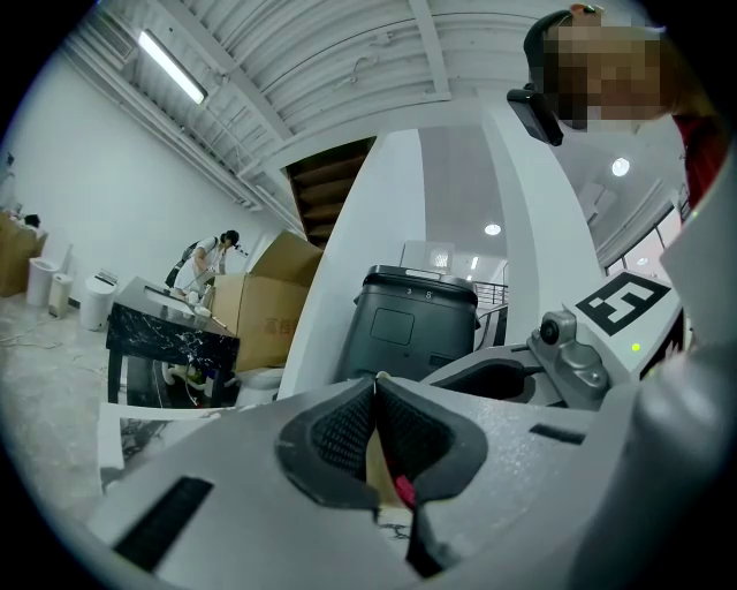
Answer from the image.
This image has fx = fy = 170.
Straight-line distance, the dark grey bin near column 413, row 323 to the spot at pixel column 264, row 178, in metres?
3.05
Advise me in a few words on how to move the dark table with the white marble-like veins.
Lift it carefully, keeping it level.
Which is at less depth: the spot at pixel column 264, row 178 or the spot at pixel column 432, row 292?
spot at pixel column 432, row 292
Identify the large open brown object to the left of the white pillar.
It is a cardboard box.
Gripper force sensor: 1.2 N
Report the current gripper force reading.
The gripper force sensor reads 1.2 N.
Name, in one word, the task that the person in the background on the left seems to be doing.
Unpacking
What's the z-distance of the spot at pixel column 364, row 135 from the camera, in metres?
1.34
How far does the camera sit from the dark grey bin near column 413, row 323, in metres?
0.66
